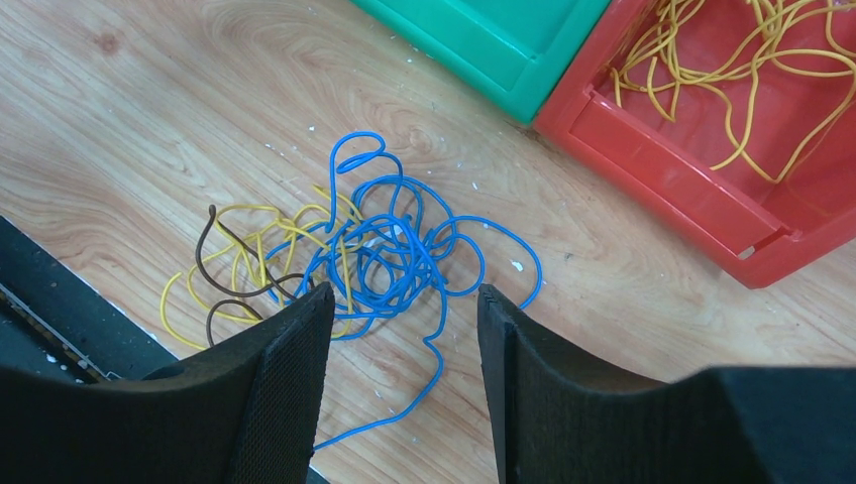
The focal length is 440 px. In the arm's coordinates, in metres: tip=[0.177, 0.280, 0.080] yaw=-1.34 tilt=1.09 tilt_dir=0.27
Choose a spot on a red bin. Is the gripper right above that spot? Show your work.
Red bin: at (765, 226)
Where the gripper would land: (423, 309)
Offset right in the picture ≈ 0.138 m
Offset up in the picture ≈ 0.029 m
Picture right, in the arm's axes = (cos(yaw), sin(yaw)) = (cos(-1.34), sin(-1.34)) = (0.229, -0.973)
Picture up, in the arm's axes = (-sin(yaw), cos(yaw)) = (0.973, 0.229)
Move = offset right × picture right + offset up × picture up = 0.138 × (0.229, -0.973) + 0.029 × (0.973, 0.229) = (0.060, -0.128) m
Target = tip + move = (0.177, 0.280) + (0.060, -0.128) = (0.237, 0.152) m
Length of the move = √(0.060² + (-0.128)²) = 0.141 m
Lined up (within 0.02 m)? 0.141 ≥ 0.02, so no
